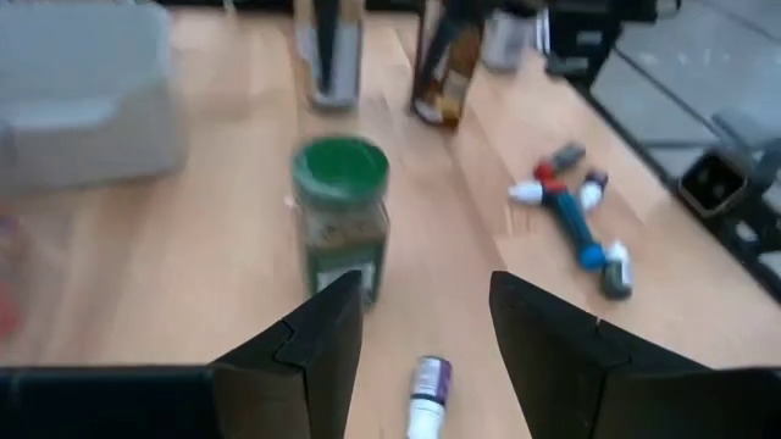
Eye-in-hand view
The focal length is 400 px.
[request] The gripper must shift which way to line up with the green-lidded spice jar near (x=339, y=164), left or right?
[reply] The green-lidded spice jar? left.
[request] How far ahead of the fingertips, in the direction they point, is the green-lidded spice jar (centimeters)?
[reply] 8.2 cm along the approach axis.
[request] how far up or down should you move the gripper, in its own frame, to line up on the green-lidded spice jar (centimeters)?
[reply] Target offset 1.9 cm up.
